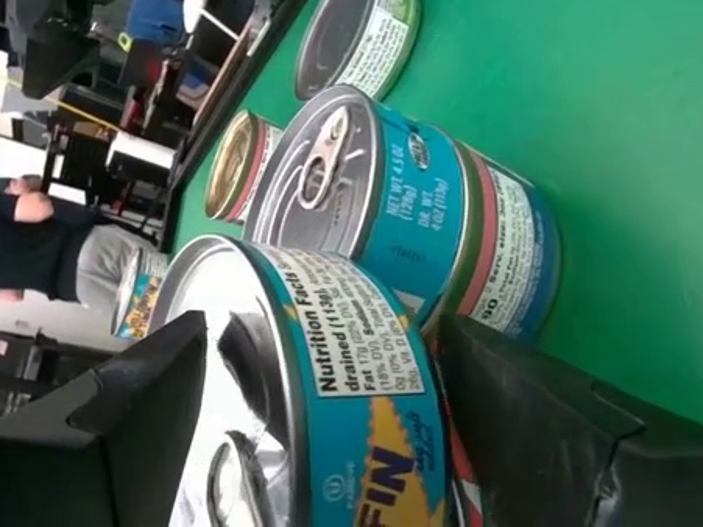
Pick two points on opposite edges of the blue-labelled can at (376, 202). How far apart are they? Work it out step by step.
True size ≈ 10.2 cm
Opposite edges: (277, 149), (552, 296)
Size in the image = √((552 − 277)² + (296 − 149)²) = 312 px
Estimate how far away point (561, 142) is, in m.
0.17
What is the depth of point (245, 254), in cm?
10.2
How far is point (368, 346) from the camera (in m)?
0.09
